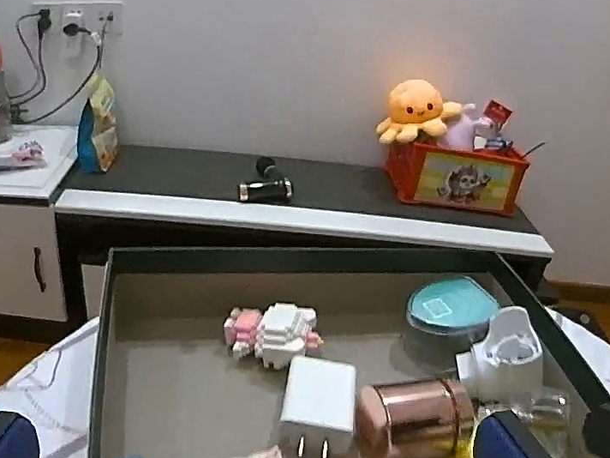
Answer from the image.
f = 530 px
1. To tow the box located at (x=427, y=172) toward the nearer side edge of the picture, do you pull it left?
No.
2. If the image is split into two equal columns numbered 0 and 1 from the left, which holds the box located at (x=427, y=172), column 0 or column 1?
Column 1.
